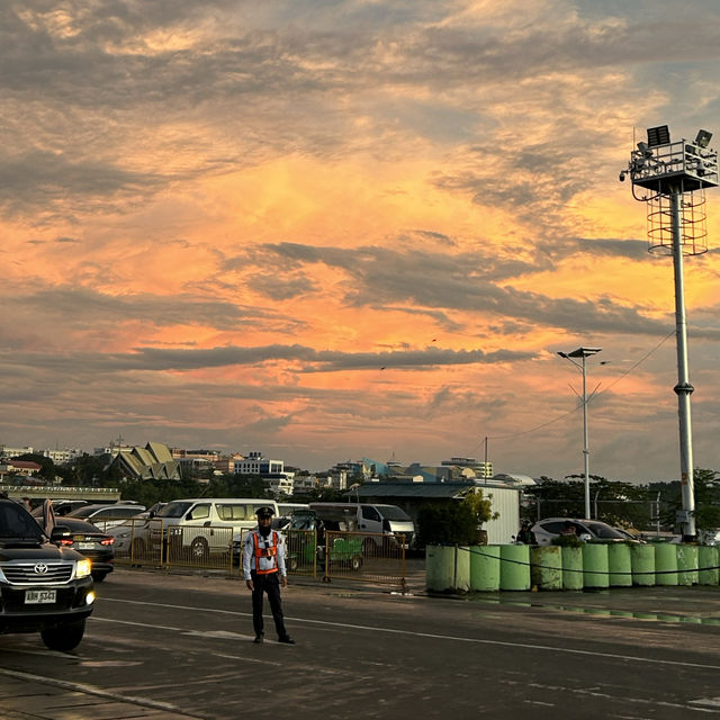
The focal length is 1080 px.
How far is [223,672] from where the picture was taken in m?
11.8

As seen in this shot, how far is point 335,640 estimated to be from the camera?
14617 millimetres

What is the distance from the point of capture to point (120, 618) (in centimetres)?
1702

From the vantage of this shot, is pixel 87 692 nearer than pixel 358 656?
Yes

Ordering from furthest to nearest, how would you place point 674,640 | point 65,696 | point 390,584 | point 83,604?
point 390,584 > point 674,640 > point 83,604 > point 65,696

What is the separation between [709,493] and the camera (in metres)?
69.6

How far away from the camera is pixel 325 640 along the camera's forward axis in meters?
14.6

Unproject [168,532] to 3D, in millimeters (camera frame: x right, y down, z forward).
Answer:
(-5476, 4930, 30797)

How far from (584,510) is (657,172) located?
21277 millimetres

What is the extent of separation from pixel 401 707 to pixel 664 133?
42.8 metres

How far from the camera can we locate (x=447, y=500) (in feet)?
156

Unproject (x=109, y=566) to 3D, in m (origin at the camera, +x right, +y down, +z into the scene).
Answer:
(-5.57, 4.60, 24.02)

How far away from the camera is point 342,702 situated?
1001 centimetres

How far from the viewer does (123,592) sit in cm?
2214

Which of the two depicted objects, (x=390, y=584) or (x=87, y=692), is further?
(x=390, y=584)

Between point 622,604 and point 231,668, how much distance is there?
13.3m

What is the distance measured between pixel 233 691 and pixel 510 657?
4.14 meters

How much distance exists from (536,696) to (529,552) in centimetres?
1490

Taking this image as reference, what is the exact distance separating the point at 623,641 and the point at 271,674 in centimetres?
618

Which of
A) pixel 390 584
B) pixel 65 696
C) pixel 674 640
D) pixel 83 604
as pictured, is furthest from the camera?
pixel 390 584

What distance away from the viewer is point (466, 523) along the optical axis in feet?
147

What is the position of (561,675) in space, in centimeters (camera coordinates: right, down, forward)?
(223, 349, 1191)
